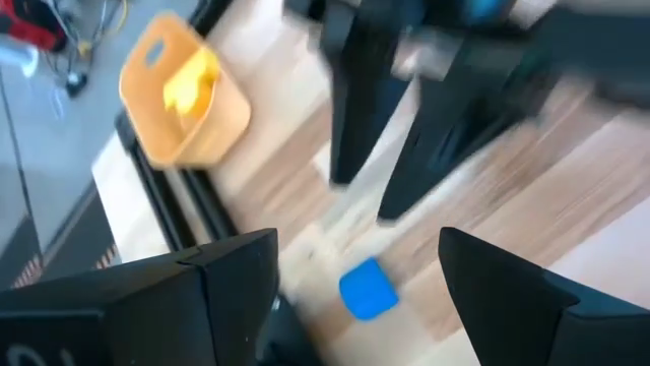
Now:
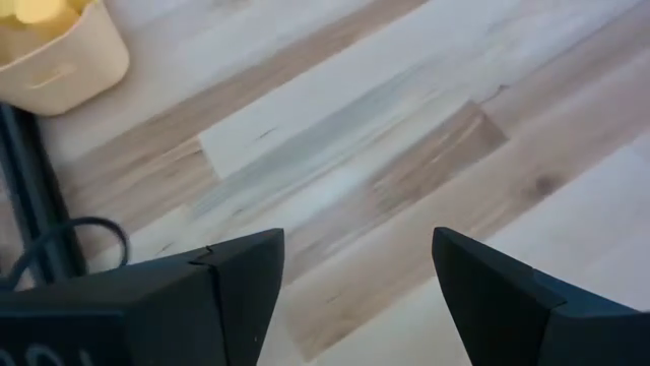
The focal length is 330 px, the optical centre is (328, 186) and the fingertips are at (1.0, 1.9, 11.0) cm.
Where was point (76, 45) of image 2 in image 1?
[215, 116]
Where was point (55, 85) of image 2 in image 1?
[211, 147]
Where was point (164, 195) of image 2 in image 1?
[300, 213]
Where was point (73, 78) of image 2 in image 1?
[220, 138]
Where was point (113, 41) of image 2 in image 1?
[236, 100]
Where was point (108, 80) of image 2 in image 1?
[240, 130]
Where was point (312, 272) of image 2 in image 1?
[429, 267]
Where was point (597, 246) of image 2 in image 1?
out of view
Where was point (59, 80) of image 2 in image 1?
[213, 143]
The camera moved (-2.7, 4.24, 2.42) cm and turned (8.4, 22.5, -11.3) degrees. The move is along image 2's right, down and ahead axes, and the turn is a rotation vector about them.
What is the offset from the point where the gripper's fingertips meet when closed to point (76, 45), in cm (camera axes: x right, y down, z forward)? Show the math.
In image 1: (215, 116)
Lens distortion: small
With the camera's turn undone = (215, 116) rotated by (-8.4, -22.5, 11.3) degrees = (61, 115)
Parallax in y = 115 - 45 = 70 px
Pixels from centre = 115 - 186 = -71 px
Depth = (focal length * move down - pixels from centre * move ahead) / parallax = (330 * 4.24 - (-71) * 2.42) / 70 = (1399.2 - (-171.82)) / 70 = 1571.02 / 70 = 22.4 cm
Right of the camera: about -17.3 cm
Down from the camera: about -9.7 cm
Offset = (right, down, depth) - fingertips = (-17.3, -9.7, 22.4) - (1.0, 1.9, 11.0) = (-18.3, -11.6, 11.4) cm
Between the fingers? no
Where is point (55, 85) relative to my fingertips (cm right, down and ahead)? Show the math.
In image 1: (211, 147)
Lens distortion: small
With the camera's turn undone = (211, 147) rotated by (-8.4, -22.5, 11.3) degrees = (43, 150)
Parallax in y = 150 - 85 = 65 px
Pixels from centre = 150 - 186 = -36 px
Depth = (focal length * move down - pixels from centre * move ahead) / parallax = (330 * 4.24 - (-36) * 2.42) / 65 = (1399.2 - (-87.12)) / 65 = 1486.32 / 65 = 22.9 cm
Right of the camera: about -19.2 cm
Down from the camera: about -7.1 cm
Offset = (right, down, depth) - fingertips = (-19.2, -7.1, 22.9) - (1.0, 1.9, 11.0) = (-20.2, -9.0, 11.9) cm
Between the fingers? no
